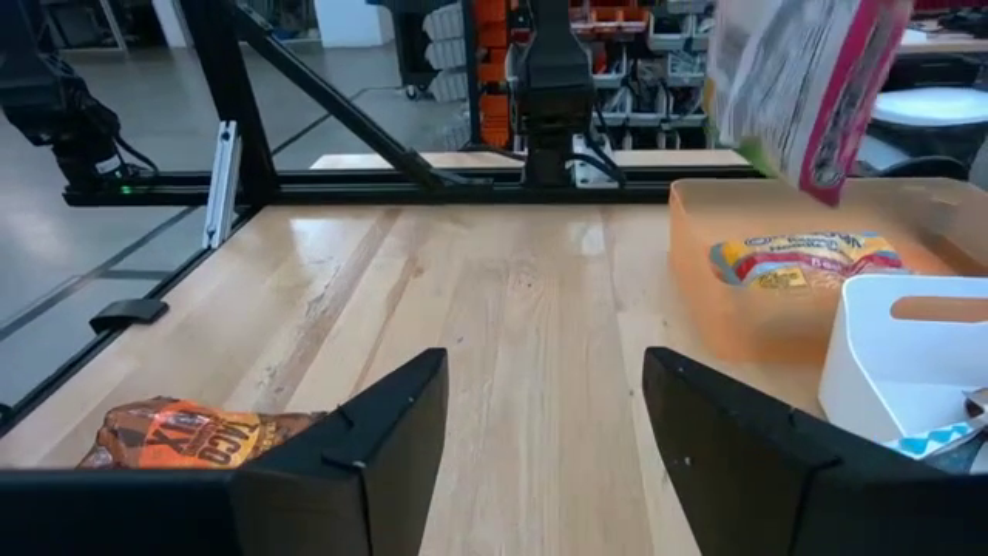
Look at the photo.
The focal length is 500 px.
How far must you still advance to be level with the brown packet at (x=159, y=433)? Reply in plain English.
The brown packet at (x=159, y=433) lies ahead of the gripper tips, along the gripper axis, by 146 mm.
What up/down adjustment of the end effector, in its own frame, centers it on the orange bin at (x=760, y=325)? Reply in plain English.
For the arm to point straight at the orange bin at (x=760, y=325), its up/down shift in the gripper's own frame is 91 mm down.
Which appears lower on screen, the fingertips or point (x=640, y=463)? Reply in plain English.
In the picture, point (x=640, y=463) appears lower than the fingertips.
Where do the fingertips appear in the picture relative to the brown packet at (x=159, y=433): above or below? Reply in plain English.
The fingertips appear above the brown packet at (x=159, y=433) in the picture.
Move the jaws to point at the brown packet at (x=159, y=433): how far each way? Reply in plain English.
The lateral and vertical move bringing the gripper in line with the brown packet at (x=159, y=433) is 211 mm to the left and 132 mm down.
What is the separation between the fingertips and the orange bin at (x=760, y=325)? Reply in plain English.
The Euclidean distance from the gripper fingertips to the orange bin at (x=760, y=325) is 282 mm.
